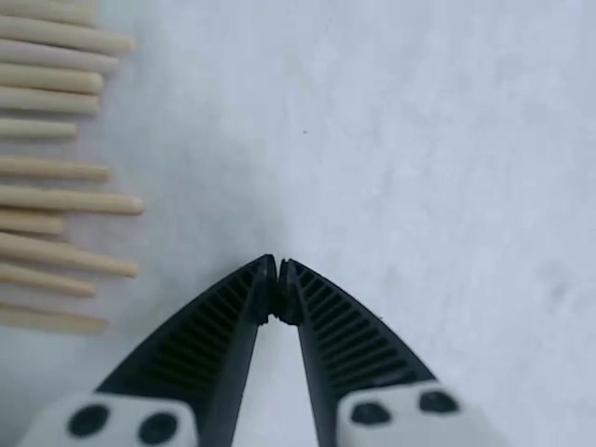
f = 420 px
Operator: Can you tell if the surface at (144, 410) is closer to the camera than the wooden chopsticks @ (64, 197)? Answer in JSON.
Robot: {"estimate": true}
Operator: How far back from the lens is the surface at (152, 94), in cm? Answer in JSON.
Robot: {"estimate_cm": 12.6}
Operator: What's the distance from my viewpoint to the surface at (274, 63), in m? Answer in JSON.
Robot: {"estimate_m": 0.131}
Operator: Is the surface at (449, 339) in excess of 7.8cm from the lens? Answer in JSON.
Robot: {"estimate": true}
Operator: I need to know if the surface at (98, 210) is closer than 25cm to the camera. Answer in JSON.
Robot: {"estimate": true}
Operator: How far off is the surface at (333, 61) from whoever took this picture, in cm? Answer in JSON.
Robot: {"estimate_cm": 13.4}
